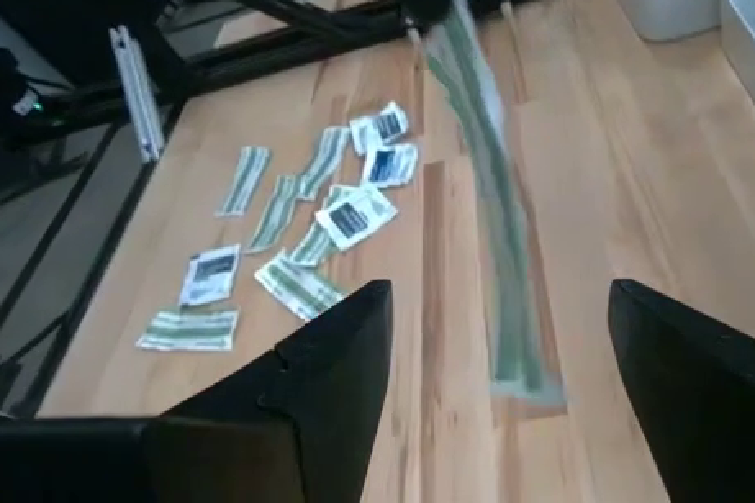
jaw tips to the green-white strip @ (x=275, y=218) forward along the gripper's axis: 340 millimetres.
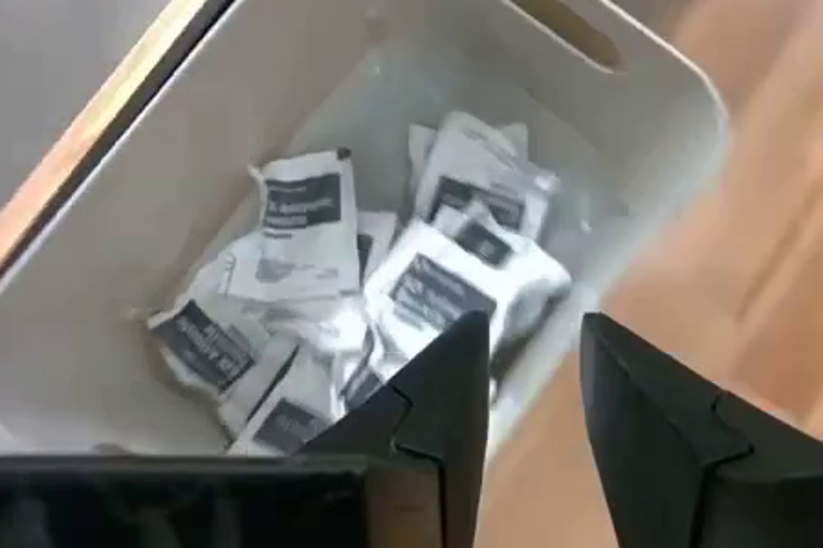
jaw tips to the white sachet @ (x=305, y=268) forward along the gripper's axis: 104 millimetres.
